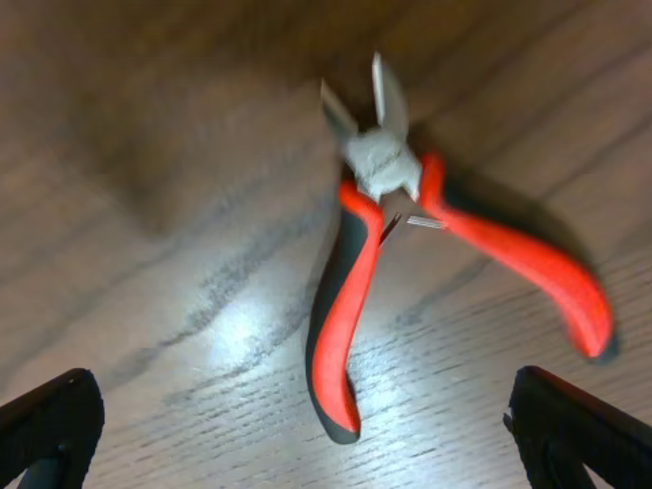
* **lateral correction for the pliers:** right
* **the pliers vertical displacement from TCP boresight, wrist camera (metres; count down as positive):** -0.044
* **depth to the pliers (metres):** 0.104
